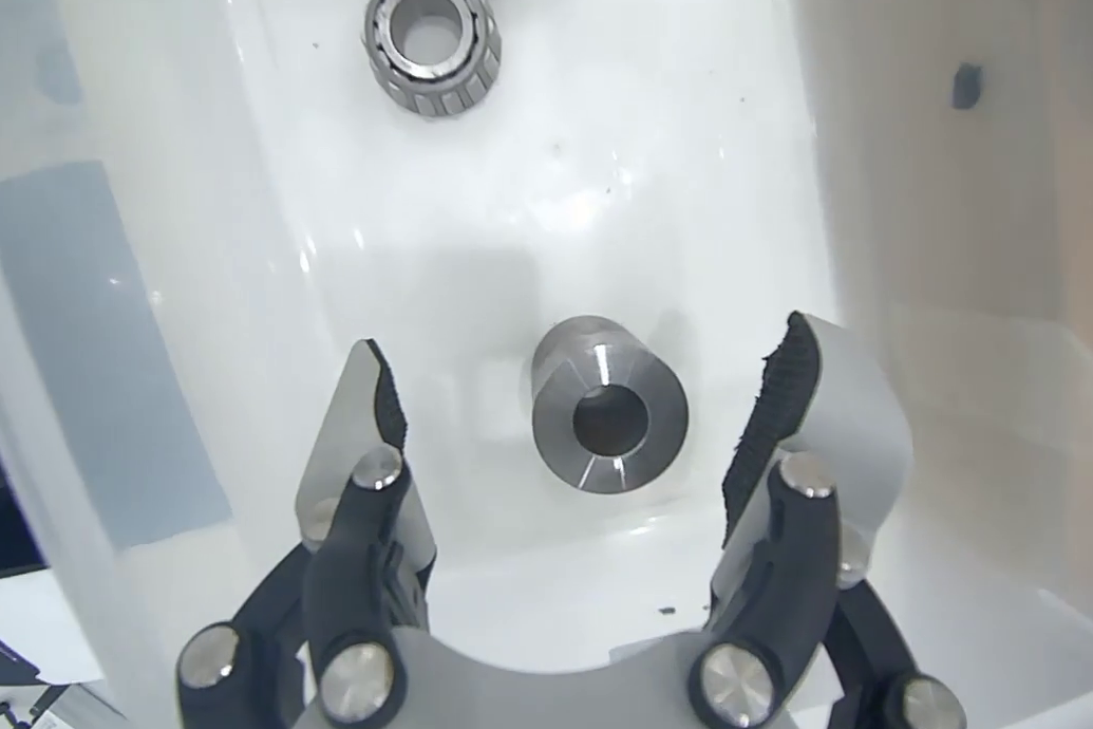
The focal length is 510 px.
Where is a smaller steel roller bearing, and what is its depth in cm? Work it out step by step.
Pixel: (420, 11)
Endpoints: (374, 71), (488, 9)
Size in pixels = √((488 − 374)² + (71 − 9)²) = 130 px
Physical size ≈ 3.5 cm
Distance from the camera = focal length × physical size / size in pixels = 510 × 3.5 / 130 = 13.7 cm
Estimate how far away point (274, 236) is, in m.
0.154
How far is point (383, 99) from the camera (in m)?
0.149
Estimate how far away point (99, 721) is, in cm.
65.0
